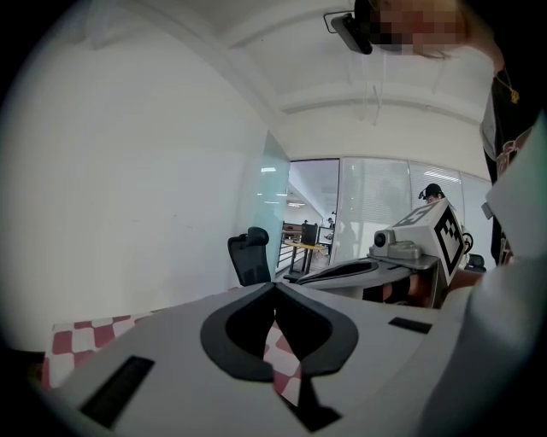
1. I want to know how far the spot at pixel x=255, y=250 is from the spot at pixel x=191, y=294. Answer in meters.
0.71
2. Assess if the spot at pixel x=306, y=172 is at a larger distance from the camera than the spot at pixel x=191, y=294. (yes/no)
yes
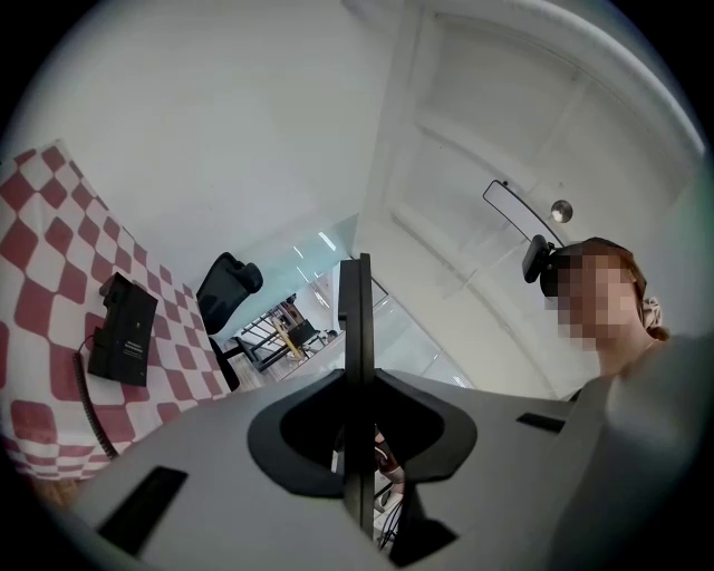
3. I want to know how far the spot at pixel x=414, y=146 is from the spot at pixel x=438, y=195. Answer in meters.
0.75
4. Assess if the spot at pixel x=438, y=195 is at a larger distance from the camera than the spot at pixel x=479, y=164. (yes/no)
yes
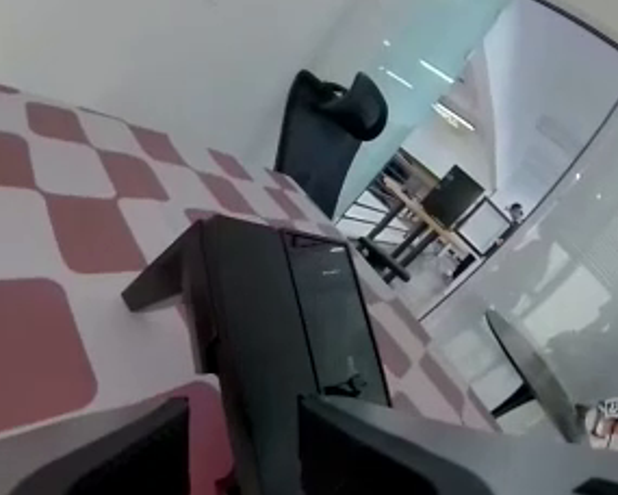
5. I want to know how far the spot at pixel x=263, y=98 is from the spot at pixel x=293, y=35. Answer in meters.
0.26
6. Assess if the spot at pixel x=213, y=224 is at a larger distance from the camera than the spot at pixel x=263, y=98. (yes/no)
no
